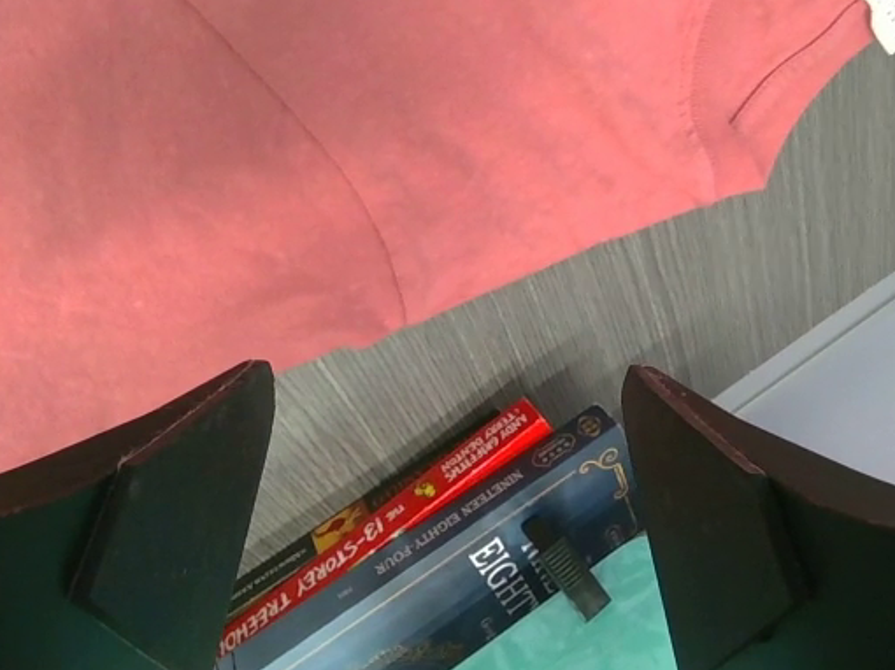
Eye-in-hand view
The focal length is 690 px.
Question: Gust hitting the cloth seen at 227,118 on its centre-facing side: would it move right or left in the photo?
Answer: left

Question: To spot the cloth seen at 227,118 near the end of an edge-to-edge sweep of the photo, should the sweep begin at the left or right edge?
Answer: right

